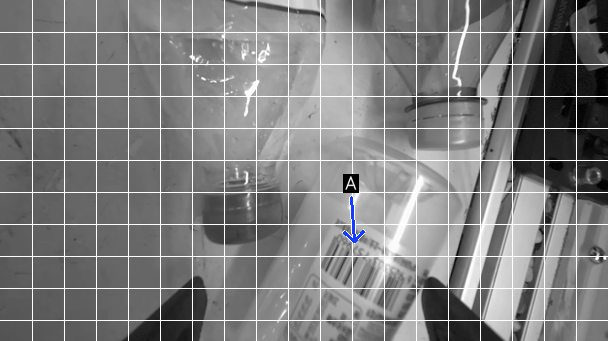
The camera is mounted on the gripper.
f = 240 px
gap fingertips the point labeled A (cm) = 3.5
